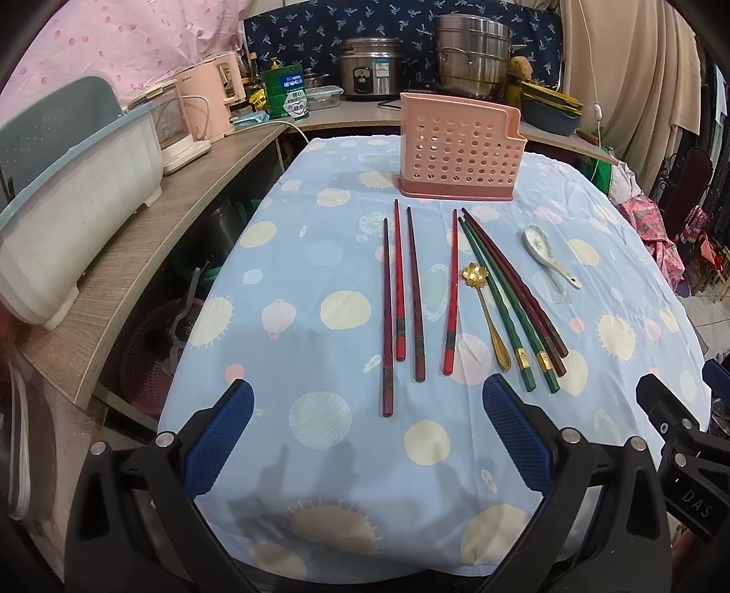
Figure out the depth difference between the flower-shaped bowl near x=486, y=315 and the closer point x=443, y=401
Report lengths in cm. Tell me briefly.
Close to 5.0 centimetres.
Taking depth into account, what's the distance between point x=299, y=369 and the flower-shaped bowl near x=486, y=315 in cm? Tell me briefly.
Approximately 17.6 centimetres.
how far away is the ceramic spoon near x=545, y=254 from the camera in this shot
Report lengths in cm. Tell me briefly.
It's roughly 29.7 centimetres from the lens.
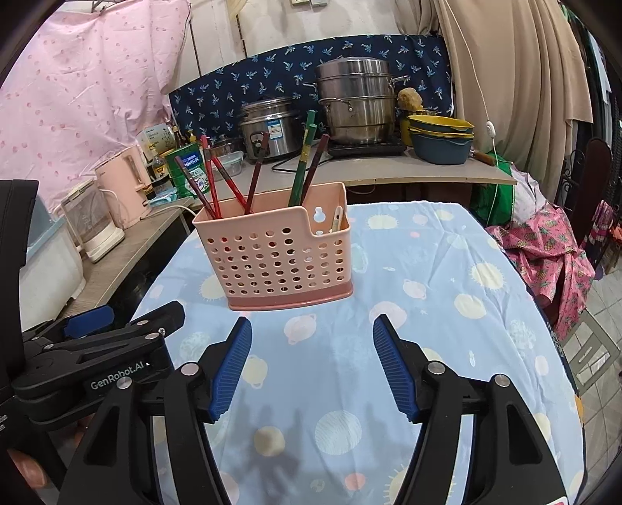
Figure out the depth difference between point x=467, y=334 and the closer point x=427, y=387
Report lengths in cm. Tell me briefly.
Close to 17.6 centimetres.
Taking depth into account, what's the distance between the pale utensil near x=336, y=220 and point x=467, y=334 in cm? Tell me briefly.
Approximately 22.8 centimetres.
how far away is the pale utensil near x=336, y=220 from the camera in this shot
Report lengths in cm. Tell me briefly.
It's roughly 31.8 centimetres from the lens.
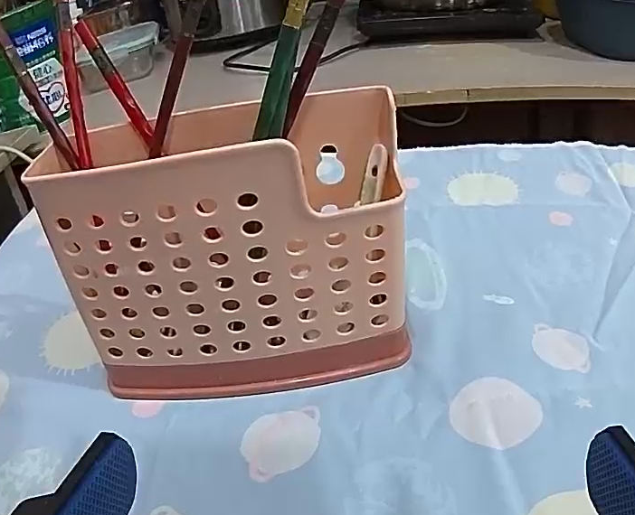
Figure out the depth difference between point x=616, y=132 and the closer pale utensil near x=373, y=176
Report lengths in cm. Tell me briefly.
Close to 40.8 centimetres.
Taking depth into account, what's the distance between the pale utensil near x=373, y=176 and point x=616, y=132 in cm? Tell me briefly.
Approximately 58.6 centimetres.
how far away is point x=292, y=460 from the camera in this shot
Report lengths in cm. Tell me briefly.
It's roughly 26.8 centimetres from the lens.
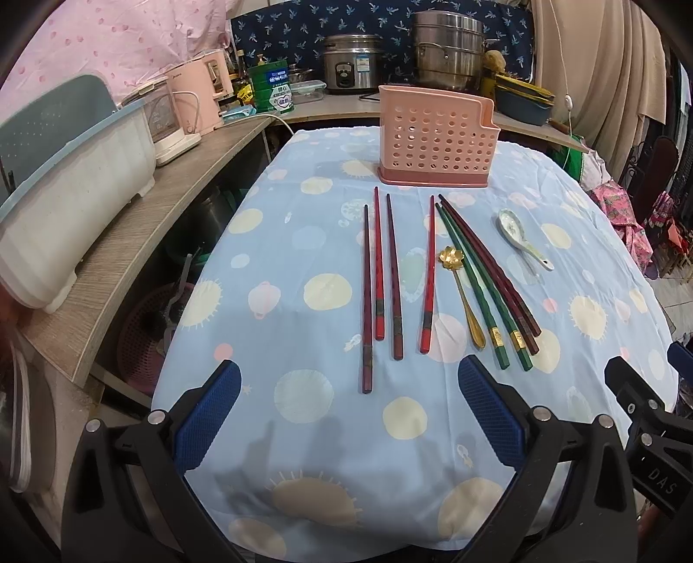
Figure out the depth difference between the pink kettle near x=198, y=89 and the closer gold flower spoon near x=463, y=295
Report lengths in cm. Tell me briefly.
Close to 25.1 centimetres.
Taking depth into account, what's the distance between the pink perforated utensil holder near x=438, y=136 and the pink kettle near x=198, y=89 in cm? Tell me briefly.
Approximately 64.4 centimetres.
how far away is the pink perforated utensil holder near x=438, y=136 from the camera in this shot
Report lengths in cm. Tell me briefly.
It's roughly 31.8 centimetres from the lens.
